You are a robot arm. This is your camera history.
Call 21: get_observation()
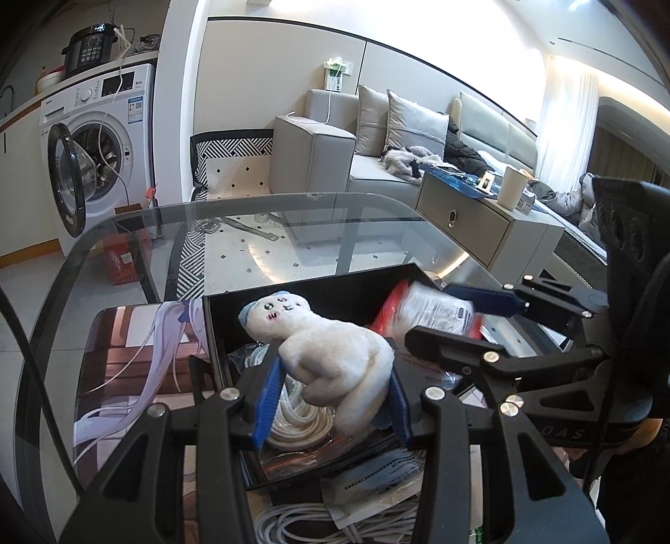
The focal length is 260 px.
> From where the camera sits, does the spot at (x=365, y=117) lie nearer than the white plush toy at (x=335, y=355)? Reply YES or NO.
NO
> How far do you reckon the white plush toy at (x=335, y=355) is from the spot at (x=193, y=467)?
Around 14.1cm.
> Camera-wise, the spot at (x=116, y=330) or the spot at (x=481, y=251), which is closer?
Looks like the spot at (x=116, y=330).
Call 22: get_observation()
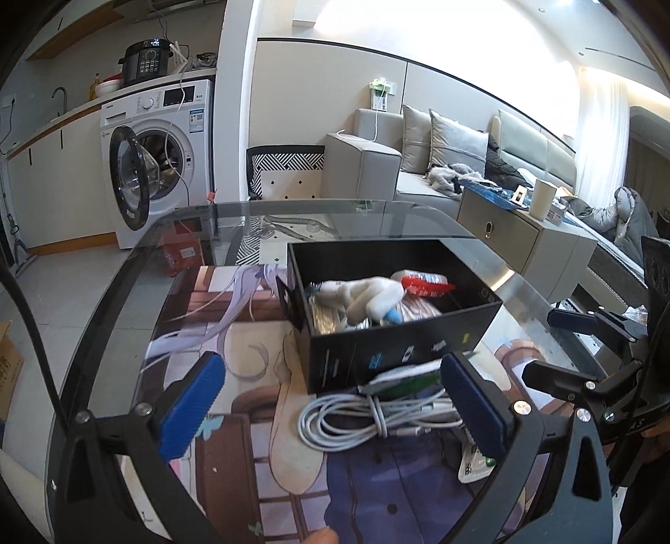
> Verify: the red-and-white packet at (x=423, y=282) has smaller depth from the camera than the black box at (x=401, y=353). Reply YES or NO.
NO
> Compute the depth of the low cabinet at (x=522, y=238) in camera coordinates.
67.1cm from the camera.
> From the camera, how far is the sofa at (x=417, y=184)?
Maybe 124.3cm.
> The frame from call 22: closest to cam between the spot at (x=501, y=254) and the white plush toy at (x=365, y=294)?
Looks like the white plush toy at (x=365, y=294).
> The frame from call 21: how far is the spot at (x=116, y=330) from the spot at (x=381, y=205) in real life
About 54.9cm apart.
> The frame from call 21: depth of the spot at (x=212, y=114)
About 118.4cm.
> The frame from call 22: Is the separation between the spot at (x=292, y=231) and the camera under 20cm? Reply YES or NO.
NO
